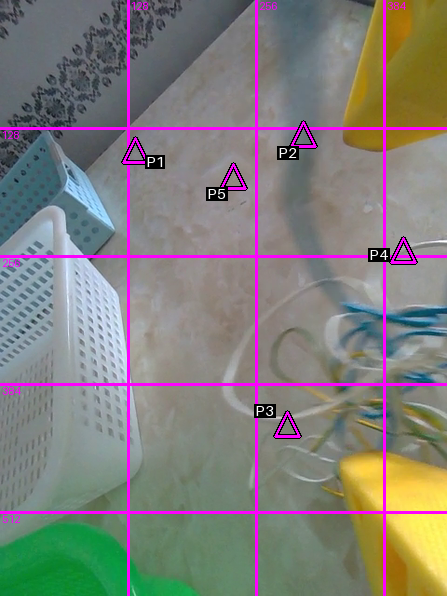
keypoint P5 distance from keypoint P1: 8.7 inches.
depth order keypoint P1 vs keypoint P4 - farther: Keypoint P1.
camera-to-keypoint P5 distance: 14.6 inches.
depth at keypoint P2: 13.4 inches.
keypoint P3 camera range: 9.3 inches.
